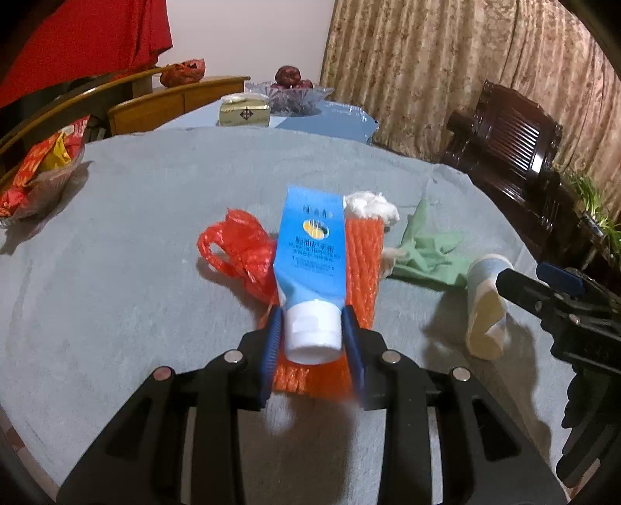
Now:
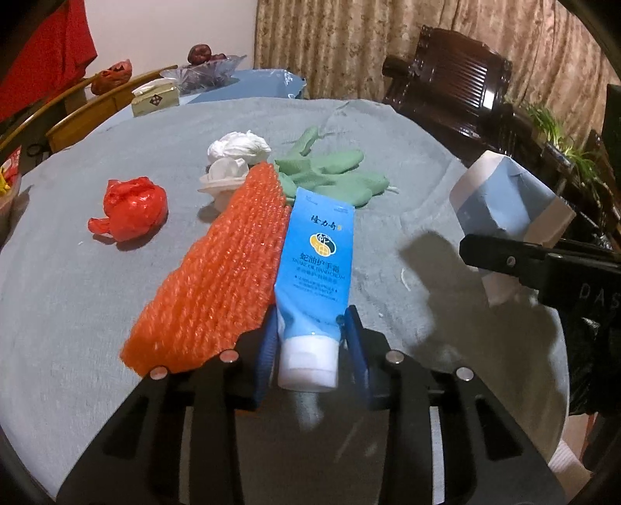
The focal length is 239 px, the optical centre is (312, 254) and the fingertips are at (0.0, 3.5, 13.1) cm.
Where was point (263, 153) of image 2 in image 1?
[394, 221]
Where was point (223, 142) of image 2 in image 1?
[361, 201]
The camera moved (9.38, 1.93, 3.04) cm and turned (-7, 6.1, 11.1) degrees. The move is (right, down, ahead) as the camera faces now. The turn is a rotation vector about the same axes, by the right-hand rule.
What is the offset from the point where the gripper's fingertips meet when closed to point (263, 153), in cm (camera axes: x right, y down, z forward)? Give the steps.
In image 1: (394, 221)
Lens distortion: too large to triangulate
Depth by eye ~ 20.9 cm
Right of the camera ~ -4.6 cm
Down from the camera ~ -9.6 cm
Offset = (right, down, depth) - fingertips = (-4.6, -9.6, 20.9) - (0.0, 3.5, 13.1) = (-4.6, -13.1, 7.8) cm
Between the fingers? no
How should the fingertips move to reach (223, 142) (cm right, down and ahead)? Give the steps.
In image 1: (361, 201)
Lens distortion: too large to triangulate
Depth by eye ~ 19.3 cm
Right of the camera ~ -8.3 cm
Down from the camera ~ -10.4 cm
Offset = (right, down, depth) - fingertips = (-8.3, -10.4, 19.3) - (0.0, 3.5, 13.1) = (-8.3, -13.9, 6.2) cm
Between the fingers? no
